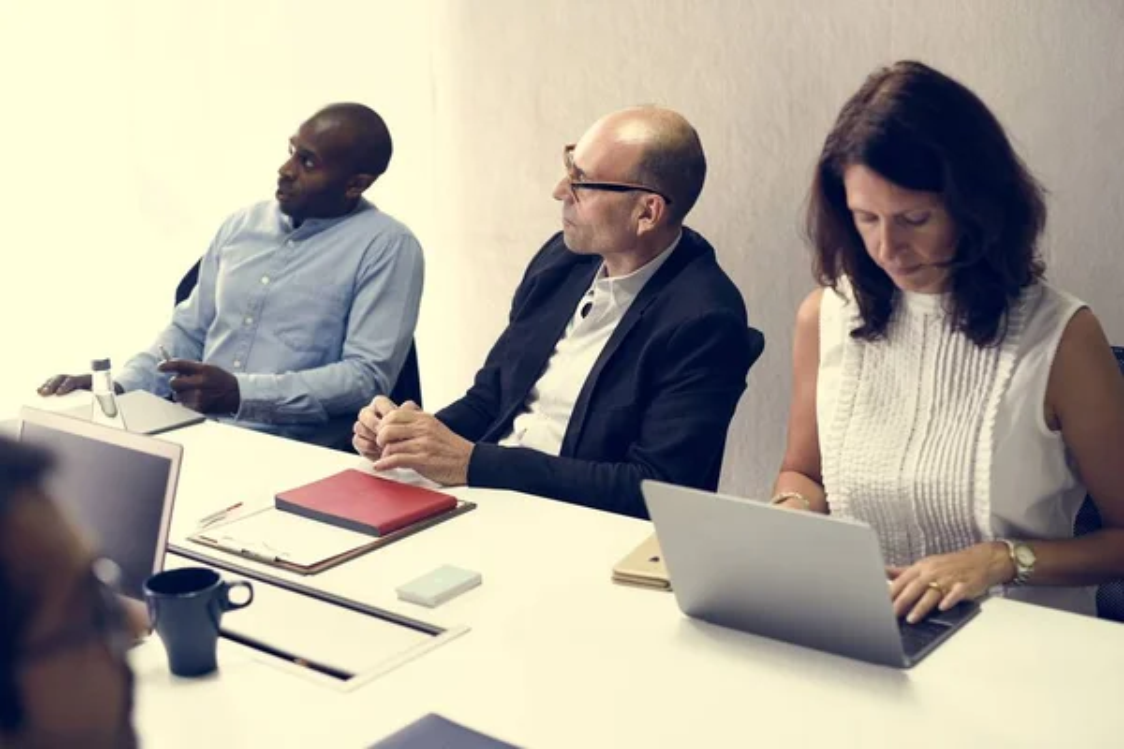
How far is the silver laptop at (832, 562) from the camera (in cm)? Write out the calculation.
Opposite edges: (655, 532), (979, 613)
Physical size ≈ 36.8 cm
Size in pixels = sqrt((979 - 655)^2 + (613 - 532)^2) = 334 px
Focal length ≈ 1220 px
Depth = focal length * physical size / size in pixels = 1220 * 36.8 / 334 = 134.4 cm
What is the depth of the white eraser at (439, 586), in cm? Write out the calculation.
Opposite edges: (405, 602), (471, 569)
Physical size ≈ 9.3 cm
Size in pixels = sqrt((471 - 405)^2 + (602 - 569)^2) = 74 px
Depth = focal length * physical size / size in pixels = 1220 * 9.3 / 74 = 153.3 cm
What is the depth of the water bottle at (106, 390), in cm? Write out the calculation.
Opposite edges: (94, 359), (109, 426)
Physical size ≈ 12.6 cm
Size in pixels = sqrt((109 - 94)^2 + (426 - 359)^2) = 69 px
Depth = focal length * physical size / size in pixels = 1220 * 12.6 / 69 = 222.8 cm
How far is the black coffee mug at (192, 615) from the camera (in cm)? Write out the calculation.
Opposite edges: (198, 567), (198, 677)
Physical size ≈ 12.0 cm
Size in pixels = 677 - 567 = 110 px
Depth = focal length * physical size / size in pixels = 1220 * 12.0 / 110 = 133.1 cm
